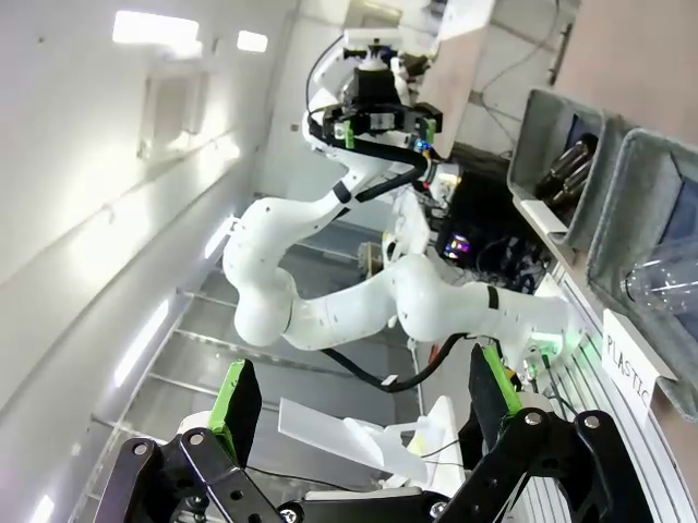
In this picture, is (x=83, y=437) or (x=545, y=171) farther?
(x=83, y=437)

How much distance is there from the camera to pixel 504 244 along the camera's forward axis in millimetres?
2193

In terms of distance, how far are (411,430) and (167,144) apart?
8.742 feet

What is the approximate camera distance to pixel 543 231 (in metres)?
0.606

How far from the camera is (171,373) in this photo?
9.770 feet

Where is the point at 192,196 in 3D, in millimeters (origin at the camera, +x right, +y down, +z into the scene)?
(-1420, -658, 3383)

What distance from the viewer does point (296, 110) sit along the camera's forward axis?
206.66 inches

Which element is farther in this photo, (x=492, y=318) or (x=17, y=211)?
(x=17, y=211)

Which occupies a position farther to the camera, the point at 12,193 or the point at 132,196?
the point at 132,196

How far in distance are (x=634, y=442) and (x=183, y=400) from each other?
2.907 meters

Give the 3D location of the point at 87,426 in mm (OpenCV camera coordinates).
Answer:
(-1802, 1089, 2170)

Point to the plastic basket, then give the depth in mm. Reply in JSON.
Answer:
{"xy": [627, 208], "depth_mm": 424}

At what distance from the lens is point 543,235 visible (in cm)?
62.1

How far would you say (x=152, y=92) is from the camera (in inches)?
90.44

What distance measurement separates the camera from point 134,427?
238.8 centimetres

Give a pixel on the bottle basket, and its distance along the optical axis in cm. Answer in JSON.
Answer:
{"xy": [534, 135], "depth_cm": 70.1}

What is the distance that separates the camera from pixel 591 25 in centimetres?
62.2

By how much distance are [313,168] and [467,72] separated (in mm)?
4178

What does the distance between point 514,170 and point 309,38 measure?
5169mm
